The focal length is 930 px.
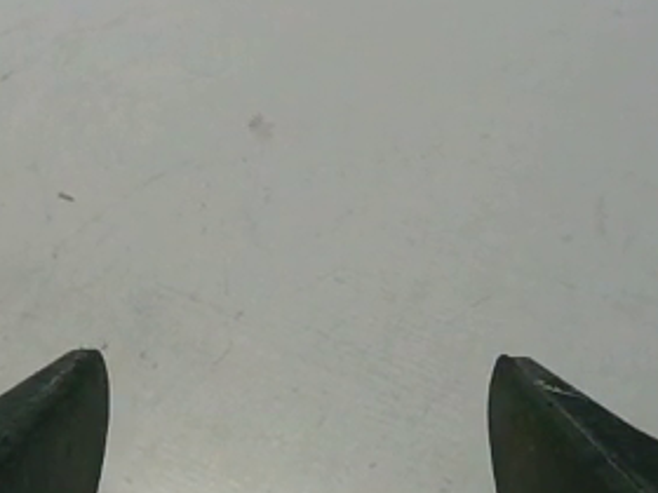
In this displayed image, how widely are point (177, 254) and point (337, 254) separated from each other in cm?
9.5

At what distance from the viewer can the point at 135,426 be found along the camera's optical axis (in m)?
0.490

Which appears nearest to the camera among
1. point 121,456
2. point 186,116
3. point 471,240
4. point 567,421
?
point 567,421

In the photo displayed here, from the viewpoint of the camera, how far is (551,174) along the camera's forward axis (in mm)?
542

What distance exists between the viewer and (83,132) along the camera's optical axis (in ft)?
1.983

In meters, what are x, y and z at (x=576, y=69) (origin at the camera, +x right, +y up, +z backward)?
(0.154, 0.110, -0.580)

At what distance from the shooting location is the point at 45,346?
1.715ft

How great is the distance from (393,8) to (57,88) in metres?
0.235

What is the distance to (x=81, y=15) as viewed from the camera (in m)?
0.664

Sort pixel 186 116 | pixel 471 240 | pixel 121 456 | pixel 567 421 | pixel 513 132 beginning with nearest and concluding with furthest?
pixel 567 421 < pixel 121 456 < pixel 471 240 < pixel 513 132 < pixel 186 116

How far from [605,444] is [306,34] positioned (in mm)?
551

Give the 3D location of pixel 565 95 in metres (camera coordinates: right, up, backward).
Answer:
(0.145, 0.093, -0.571)

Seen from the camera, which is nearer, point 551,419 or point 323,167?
point 551,419

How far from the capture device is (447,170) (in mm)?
552

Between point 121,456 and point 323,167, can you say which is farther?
point 323,167

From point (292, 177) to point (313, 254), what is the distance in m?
0.058

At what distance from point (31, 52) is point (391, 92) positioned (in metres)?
0.260

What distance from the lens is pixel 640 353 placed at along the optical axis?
47.6 centimetres

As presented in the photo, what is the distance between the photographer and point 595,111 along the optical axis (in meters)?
0.562

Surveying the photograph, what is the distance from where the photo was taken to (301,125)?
585 millimetres

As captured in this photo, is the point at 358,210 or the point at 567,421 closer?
the point at 567,421

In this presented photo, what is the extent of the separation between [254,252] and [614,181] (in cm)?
21.0

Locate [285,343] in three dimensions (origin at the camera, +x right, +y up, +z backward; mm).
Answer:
(-24, -53, -505)
